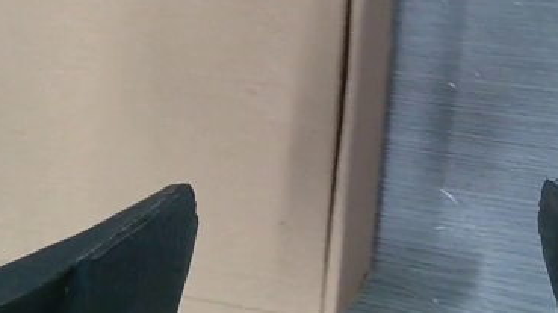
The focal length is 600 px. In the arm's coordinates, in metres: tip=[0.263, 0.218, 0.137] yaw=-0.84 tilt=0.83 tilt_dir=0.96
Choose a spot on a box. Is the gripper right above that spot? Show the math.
Box: pixel (133, 14)
Going straight down, the gripper lands at: (432, 143)
Gap right in the picture ≈ -0.108 m
Gap up in the picture ≈ 0.054 m
Picture right, in the arm's axes = (cos(yaw), sin(yaw)) = (cos(-0.84), sin(-0.84)) = (0.667, -0.745)
Picture up, in the arm's axes = (-sin(yaw), cos(yaw)) = (0.745, 0.667)
Move = gap right × picture right + gap up × picture up = -0.108 × (0.667, -0.745) + 0.054 × (0.745, 0.667) = (-0.032, 0.116) m
New position = tip + move = (0.263, 0.218) + (-0.032, 0.116) = (0.231, 0.334) m
Distance to move = √((-0.032)² + 0.116²) = 0.120 m
Lined up (within 0.02 m)? 0.120 ≥ 0.02, so no
